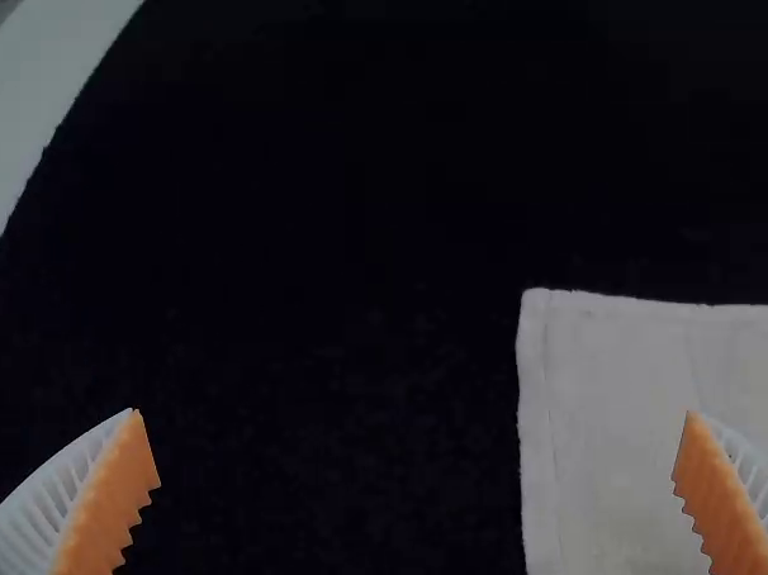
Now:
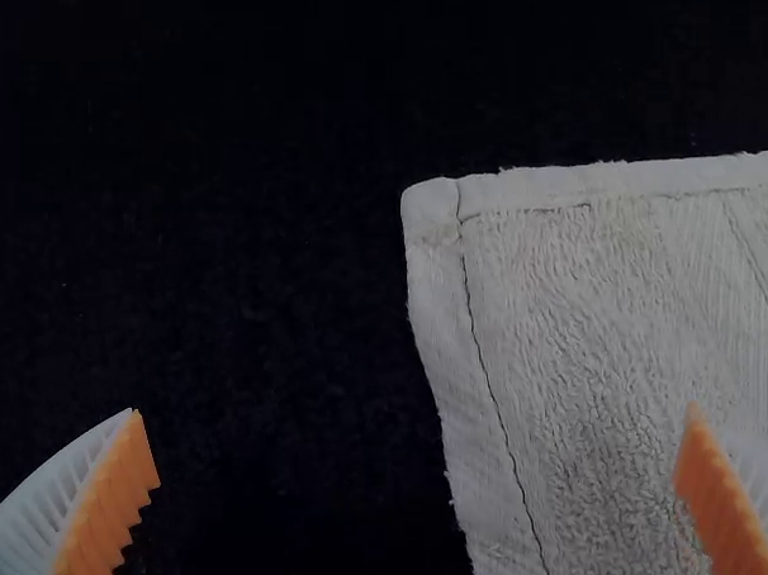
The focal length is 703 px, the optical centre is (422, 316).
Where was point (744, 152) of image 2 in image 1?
[704, 304]
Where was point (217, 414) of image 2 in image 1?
[414, 369]
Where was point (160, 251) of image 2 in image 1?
[395, 289]
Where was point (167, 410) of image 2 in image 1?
[387, 362]
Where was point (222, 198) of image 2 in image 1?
[432, 272]
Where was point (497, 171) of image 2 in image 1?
[570, 290]
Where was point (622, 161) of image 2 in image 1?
[635, 298]
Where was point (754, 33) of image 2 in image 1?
[737, 238]
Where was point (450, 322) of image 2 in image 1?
[534, 353]
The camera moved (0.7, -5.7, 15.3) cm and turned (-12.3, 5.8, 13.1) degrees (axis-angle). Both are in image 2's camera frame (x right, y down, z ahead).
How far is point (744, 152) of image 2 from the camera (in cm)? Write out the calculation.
Match in image 1: (704, 304)
Lens distortion: too large to triangulate
Depth by eye ≈ 16.1 cm
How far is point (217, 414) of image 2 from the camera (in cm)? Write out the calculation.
Match in image 1: (414, 369)
Lens distortion: too large to triangulate
Depth by eye ≈ 13.8 cm
